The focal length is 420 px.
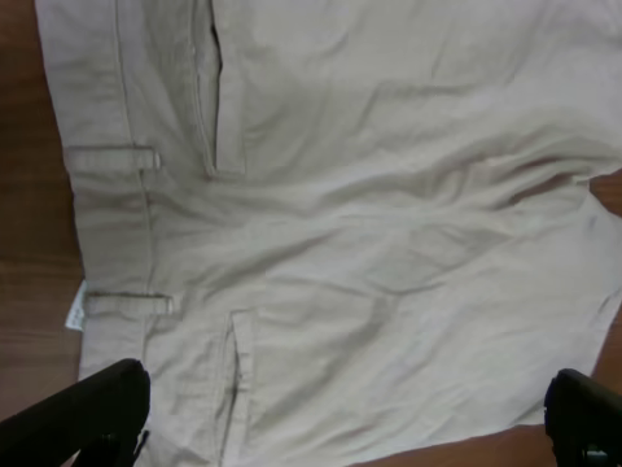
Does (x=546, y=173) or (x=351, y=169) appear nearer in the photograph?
(x=351, y=169)

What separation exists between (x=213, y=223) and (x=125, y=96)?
0.097 m

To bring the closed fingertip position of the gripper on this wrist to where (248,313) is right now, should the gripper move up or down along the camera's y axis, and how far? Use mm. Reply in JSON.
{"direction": "down", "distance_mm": 28}

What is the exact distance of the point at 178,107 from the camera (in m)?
0.278

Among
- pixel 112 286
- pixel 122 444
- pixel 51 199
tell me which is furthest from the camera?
pixel 112 286

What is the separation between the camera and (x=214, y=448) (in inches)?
13.68

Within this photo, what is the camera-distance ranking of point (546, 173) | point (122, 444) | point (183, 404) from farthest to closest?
point (546, 173) > point (183, 404) > point (122, 444)

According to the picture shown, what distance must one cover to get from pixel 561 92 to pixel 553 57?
1.29 inches

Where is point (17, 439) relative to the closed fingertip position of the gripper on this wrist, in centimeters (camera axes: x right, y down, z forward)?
(-5.0, -0.5, -3.1)

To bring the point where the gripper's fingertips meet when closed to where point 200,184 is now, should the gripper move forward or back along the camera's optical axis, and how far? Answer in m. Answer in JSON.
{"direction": "forward", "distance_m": 0.202}

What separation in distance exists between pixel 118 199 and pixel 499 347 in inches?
15.18

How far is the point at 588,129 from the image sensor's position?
37.9 cm

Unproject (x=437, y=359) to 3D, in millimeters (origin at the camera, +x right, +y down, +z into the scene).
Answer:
(127, 126, 410)

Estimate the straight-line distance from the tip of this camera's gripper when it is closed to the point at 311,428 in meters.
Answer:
0.309

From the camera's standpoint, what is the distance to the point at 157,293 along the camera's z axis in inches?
12.22

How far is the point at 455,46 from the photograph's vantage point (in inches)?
12.48

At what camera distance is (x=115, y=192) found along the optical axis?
0.283 meters

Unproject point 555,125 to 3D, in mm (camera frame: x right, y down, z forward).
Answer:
(225, -100, 367)

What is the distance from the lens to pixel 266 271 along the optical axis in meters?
0.329

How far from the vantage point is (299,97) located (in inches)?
11.71

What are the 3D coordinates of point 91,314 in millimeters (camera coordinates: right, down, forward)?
(-149, 56, 301)

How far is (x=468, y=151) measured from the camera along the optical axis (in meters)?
0.349

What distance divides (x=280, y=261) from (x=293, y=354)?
0.083 meters

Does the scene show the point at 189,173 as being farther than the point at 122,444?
Yes

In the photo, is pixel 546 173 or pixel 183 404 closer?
pixel 183 404

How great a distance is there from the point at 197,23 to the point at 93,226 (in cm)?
14.4

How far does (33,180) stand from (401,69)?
0.255 meters
